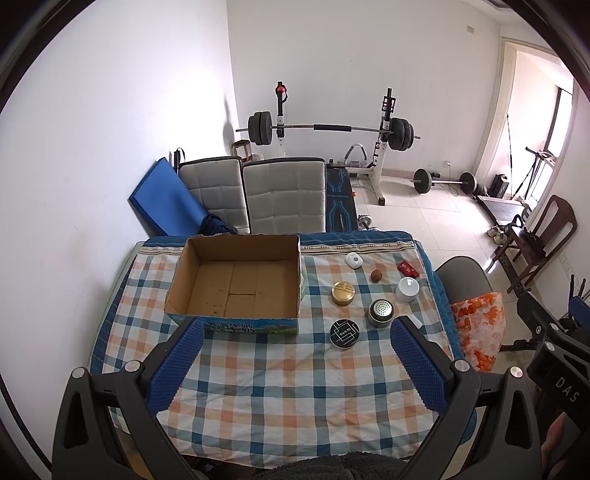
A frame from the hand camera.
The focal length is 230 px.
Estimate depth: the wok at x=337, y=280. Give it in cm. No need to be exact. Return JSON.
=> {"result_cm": null}
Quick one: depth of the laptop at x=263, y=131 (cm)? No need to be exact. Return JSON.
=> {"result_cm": null}
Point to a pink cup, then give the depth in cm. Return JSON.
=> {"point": null, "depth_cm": null}
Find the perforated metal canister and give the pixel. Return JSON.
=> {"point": [381, 312]}
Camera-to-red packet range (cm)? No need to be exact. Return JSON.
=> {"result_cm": 63}
